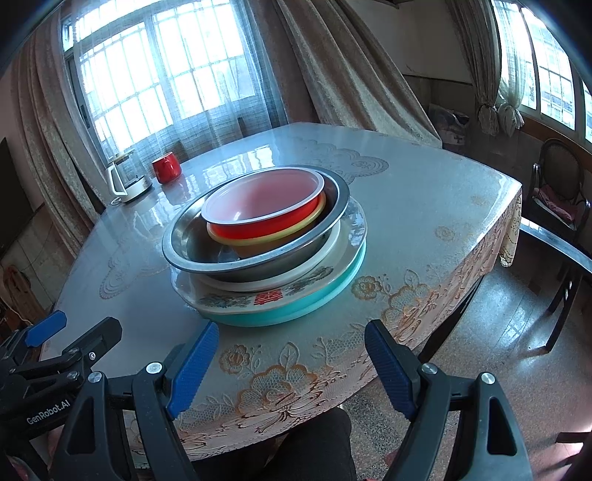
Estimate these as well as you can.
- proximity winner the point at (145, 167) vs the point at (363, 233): point at (363, 233)
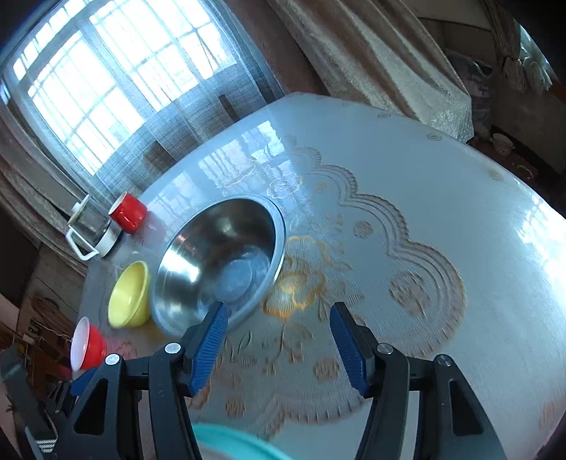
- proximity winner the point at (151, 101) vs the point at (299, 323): point at (299, 323)
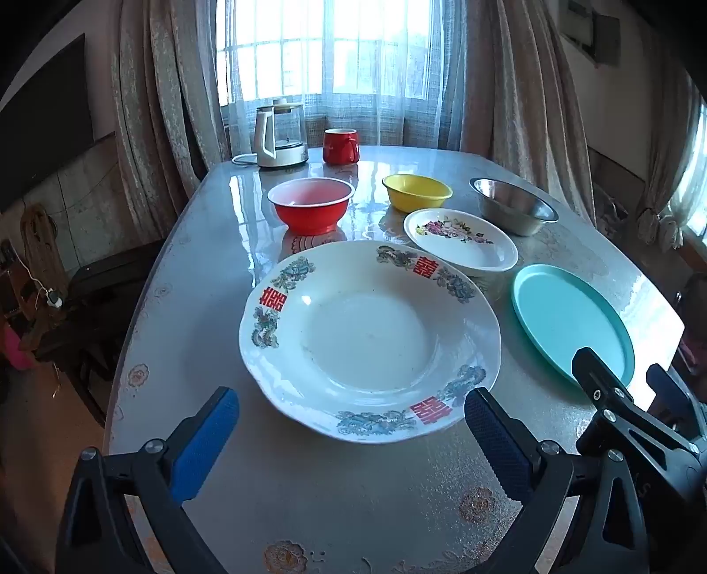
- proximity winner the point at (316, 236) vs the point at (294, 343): point at (294, 343)
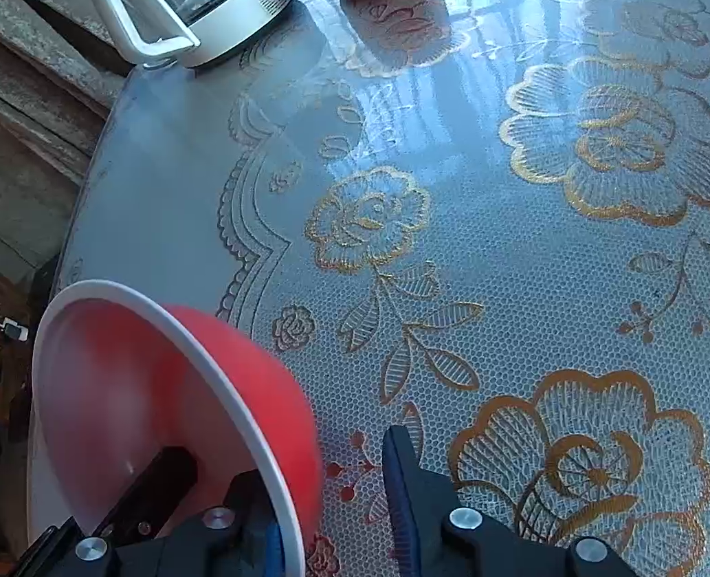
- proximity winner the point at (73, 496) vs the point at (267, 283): point at (73, 496)
